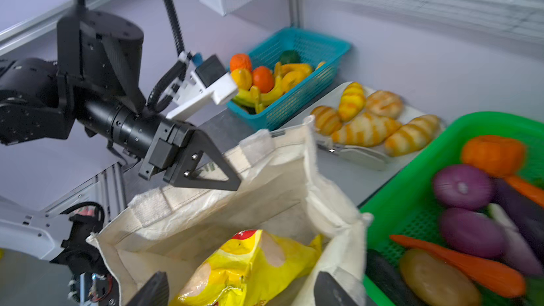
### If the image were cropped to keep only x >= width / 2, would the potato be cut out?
no

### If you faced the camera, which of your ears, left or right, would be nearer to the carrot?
left

